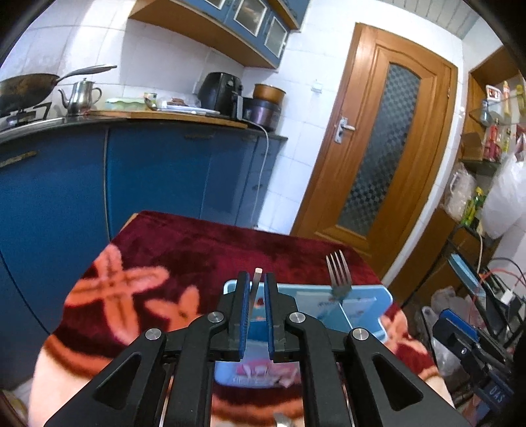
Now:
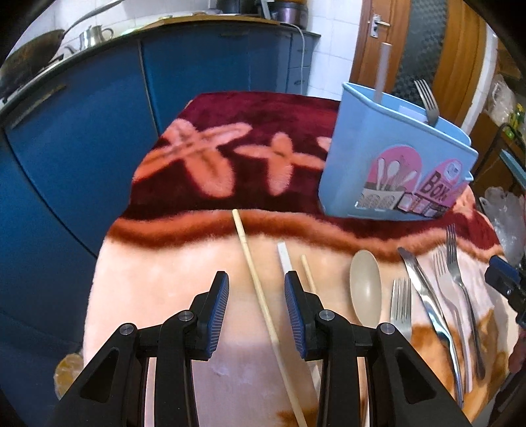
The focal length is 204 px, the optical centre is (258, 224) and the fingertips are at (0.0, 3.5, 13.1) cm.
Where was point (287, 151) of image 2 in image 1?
[190, 311]
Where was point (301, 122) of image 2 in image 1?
[219, 271]
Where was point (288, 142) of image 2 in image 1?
[196, 300]
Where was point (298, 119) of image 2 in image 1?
[218, 267]
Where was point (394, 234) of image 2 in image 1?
[274, 400]
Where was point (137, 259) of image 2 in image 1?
[63, 378]
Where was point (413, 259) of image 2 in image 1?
[289, 423]
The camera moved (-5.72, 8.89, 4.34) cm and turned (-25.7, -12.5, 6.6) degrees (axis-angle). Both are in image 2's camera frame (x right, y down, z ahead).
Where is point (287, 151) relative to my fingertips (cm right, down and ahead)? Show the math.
In image 1: (190, 311)
Lens distortion: too large to triangulate
Estimated depth ≈ 22.7 cm
Right of the camera ≈ 3.3 cm
Down from the camera ≈ -8.7 cm
From the fingertips = (right, down, depth) - fingertips = (3.3, -8.7, 22.7) - (0.0, 3.5, 13.1) = (3.3, -12.2, 9.6) cm
If I closed now, would that point be between the fingertips? no
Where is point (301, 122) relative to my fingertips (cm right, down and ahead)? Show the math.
In image 1: (219, 271)
Lens distortion: too large to triangulate
Estimated depth ≈ 27.8 cm
Right of the camera ≈ 6.5 cm
Down from the camera ≈ -15.7 cm
From the fingertips = (right, down, depth) - fingertips = (6.5, -15.7, 27.8) - (0.0, 3.5, 13.1) = (6.5, -19.2, 14.7) cm
If I closed now, would that point be between the fingertips? no
